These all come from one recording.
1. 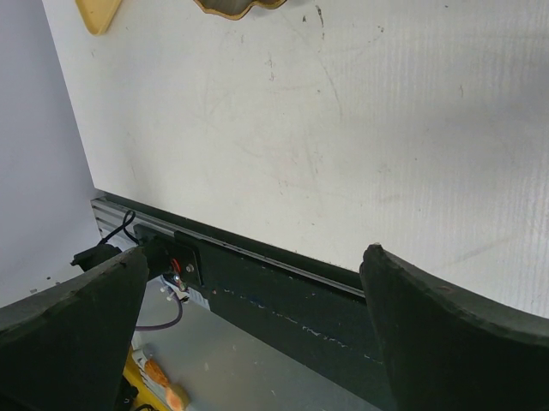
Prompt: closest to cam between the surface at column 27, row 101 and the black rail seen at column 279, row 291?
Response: Of the two, the surface at column 27, row 101 and the black rail seen at column 279, row 291, the one nearest the camera is the black rail seen at column 279, row 291.

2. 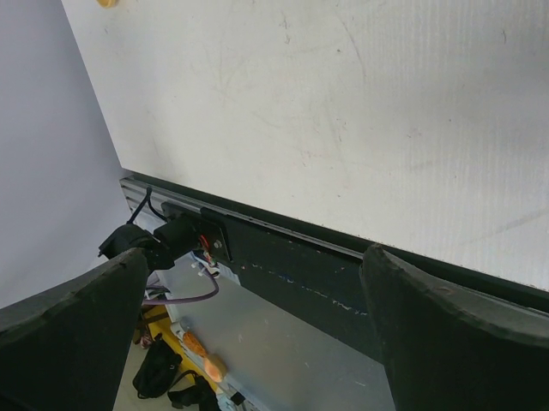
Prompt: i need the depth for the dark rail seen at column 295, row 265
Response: From the lens, the dark rail seen at column 295, row 265 is about 47.2 cm away.

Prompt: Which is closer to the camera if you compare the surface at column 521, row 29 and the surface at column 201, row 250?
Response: Comparing the surface at column 521, row 29 with the surface at column 201, row 250, the nearer to the camera is the surface at column 521, row 29.

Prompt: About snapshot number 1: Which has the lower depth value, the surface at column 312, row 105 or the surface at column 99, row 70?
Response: Of the surface at column 312, row 105 and the surface at column 99, row 70, the shallower in depth is the surface at column 312, row 105.

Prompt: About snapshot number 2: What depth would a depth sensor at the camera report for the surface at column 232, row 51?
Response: The range from the camera to the surface at column 232, row 51 is 39.1 cm.

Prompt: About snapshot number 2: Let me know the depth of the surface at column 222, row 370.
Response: The depth of the surface at column 222, row 370 is 84.8 cm.

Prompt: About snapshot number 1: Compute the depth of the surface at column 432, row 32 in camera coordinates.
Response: The surface at column 432, row 32 sits 25.7 cm from the camera.

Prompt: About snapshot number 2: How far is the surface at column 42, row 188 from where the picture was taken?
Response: The surface at column 42, row 188 appears at a camera distance of 73.1 cm.

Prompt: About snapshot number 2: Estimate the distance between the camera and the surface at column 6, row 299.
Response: The camera sees the surface at column 6, row 299 at a depth of 72.3 cm.

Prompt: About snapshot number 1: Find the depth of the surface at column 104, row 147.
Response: The image puts the surface at column 104, row 147 at a depth of 68.6 cm.

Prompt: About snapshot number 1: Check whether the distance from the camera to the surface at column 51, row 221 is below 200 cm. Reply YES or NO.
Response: YES

